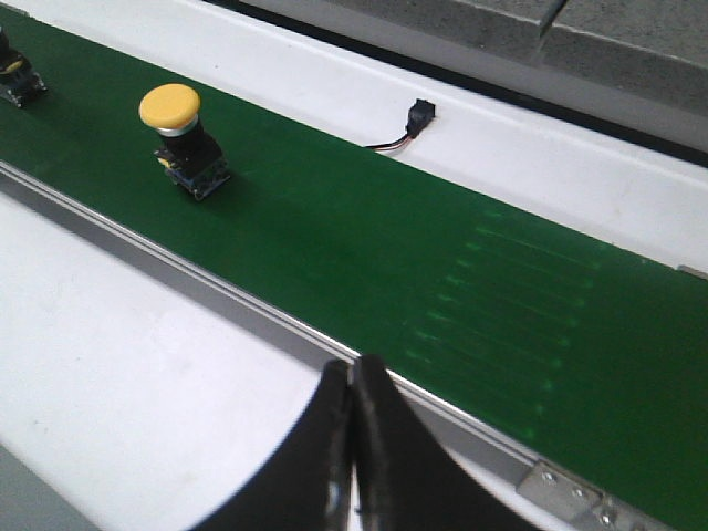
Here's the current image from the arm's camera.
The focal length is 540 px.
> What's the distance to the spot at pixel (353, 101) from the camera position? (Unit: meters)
About 0.547 meters.
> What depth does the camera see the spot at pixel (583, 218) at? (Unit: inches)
The spot at pixel (583, 218) sits about 17.6 inches away.
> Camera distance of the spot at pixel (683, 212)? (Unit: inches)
It's 17.5 inches away.
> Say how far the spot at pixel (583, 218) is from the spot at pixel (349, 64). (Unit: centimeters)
That's roughly 28.9 centimeters.
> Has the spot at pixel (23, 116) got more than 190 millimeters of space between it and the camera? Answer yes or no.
Yes.
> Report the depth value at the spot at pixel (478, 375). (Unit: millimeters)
308 millimeters.
